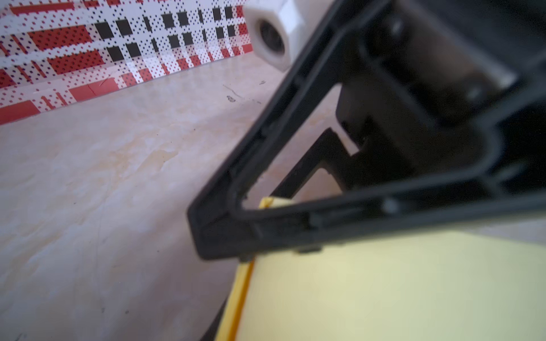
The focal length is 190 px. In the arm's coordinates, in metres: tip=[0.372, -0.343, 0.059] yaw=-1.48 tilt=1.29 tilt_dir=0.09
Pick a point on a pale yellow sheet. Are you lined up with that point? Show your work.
Pale yellow sheet: pixel (327, 297)
Going straight down, the gripper lands at: (275, 307)
Gap right in the picture ≈ 0.014 m
Gap up in the picture ≈ -0.017 m (measured in the arm's xy plane; from this camera angle, the point appears above the landing spot)
Picture right, in the arm's axes = (cos(yaw), sin(yaw)) = (cos(-1.48), sin(-1.48)) = (0.091, -0.996)
Picture up, in the arm's axes = (-sin(yaw), cos(yaw)) = (0.996, 0.091)
Move = gap right × picture right + gap up × picture up = 0.014 × (0.091, -0.996) + (-0.017) × (0.996, 0.091) = (-0.016, -0.015) m
New position = tip + move = (0.372, -0.343) + (-0.016, -0.015) = (0.356, -0.358) m
Distance to move = √((-0.016)² + (-0.015)²) = 0.022 m
Lined up (within 0.02 m)? 0.022 ≥ 0.02, so no
